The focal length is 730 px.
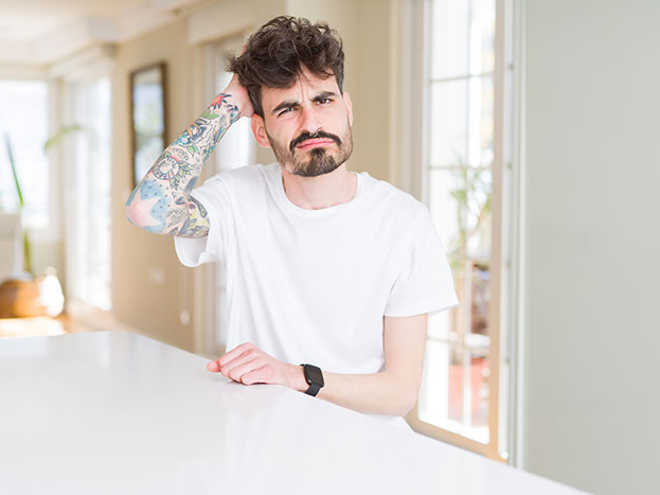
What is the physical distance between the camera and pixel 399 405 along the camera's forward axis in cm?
150

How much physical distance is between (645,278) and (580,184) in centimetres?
40

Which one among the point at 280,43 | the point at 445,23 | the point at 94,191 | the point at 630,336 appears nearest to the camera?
the point at 280,43

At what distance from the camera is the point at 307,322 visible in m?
1.60

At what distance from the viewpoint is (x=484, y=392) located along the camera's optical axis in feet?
13.9

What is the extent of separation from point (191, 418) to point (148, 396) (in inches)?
5.4

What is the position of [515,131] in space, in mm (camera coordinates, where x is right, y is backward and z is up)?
(696, -2749, 434)

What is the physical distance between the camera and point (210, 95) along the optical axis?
4970 mm

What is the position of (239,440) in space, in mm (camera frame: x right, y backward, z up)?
(-109, -890, -234)

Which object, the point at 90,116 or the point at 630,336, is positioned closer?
the point at 630,336

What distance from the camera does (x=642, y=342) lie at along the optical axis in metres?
2.34

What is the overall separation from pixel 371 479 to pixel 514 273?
212 centimetres

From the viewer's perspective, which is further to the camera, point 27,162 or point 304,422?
point 27,162

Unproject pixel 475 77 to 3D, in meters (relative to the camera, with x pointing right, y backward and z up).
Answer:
(0.64, -3.21, 0.74)

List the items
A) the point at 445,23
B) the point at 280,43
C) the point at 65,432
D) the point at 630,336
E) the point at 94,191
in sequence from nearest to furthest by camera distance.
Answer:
the point at 65,432, the point at 280,43, the point at 630,336, the point at 445,23, the point at 94,191

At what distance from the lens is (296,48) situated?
1.56 metres

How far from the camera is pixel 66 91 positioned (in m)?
7.68

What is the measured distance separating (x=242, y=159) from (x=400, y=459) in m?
4.15

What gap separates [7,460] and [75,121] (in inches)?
288

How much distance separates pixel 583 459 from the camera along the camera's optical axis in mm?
2547

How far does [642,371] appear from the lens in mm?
2341

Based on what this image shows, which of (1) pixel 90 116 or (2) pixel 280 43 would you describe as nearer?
(2) pixel 280 43

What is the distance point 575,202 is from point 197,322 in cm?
322
